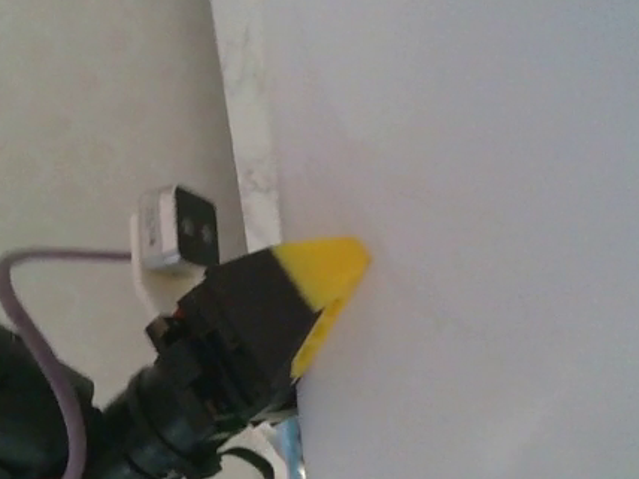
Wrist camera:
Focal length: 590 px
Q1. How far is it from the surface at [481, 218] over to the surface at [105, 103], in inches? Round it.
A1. About 16 in.

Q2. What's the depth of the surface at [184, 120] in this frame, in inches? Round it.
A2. About 23 in.

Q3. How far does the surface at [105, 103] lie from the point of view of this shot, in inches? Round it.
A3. About 22 in.

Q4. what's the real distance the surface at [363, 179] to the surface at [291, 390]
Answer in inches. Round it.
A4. About 4 in.

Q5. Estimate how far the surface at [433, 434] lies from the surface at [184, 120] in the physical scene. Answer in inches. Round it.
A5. About 17 in.

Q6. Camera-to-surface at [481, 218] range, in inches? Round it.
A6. About 10 in.

